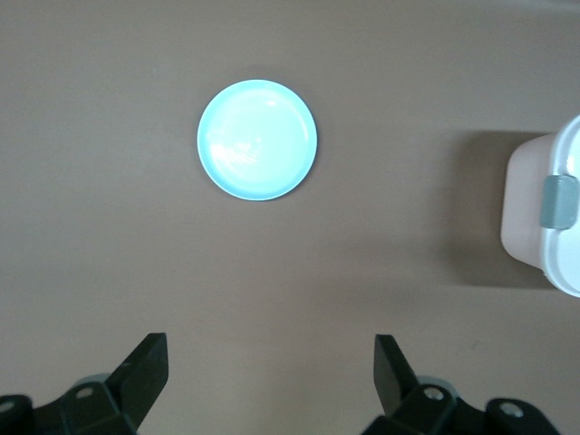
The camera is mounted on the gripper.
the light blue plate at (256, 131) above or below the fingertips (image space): Above
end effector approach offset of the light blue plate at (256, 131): 409 millimeters
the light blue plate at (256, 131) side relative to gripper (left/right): Left
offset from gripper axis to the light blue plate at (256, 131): Left: 47 millimeters; up: 169 millimeters
